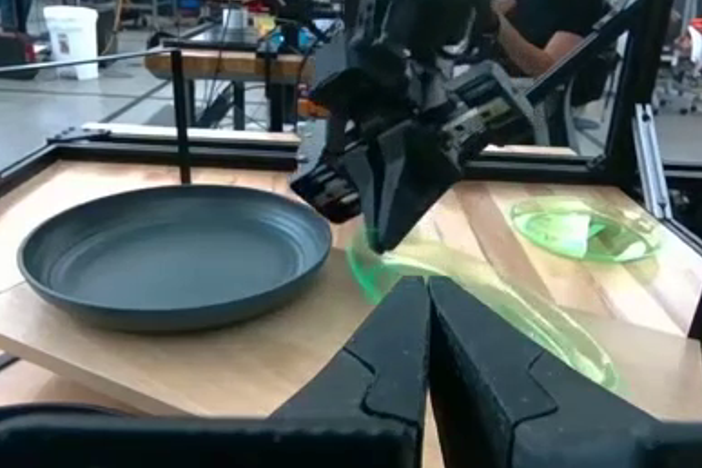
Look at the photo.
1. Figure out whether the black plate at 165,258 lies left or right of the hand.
It's left for the black plate at 165,258.
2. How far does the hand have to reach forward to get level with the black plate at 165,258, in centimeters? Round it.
Around 29 centimeters to go.
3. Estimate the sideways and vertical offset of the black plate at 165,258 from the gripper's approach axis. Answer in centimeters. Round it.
Move 16 centimeters to the left and 13 centimeters down.
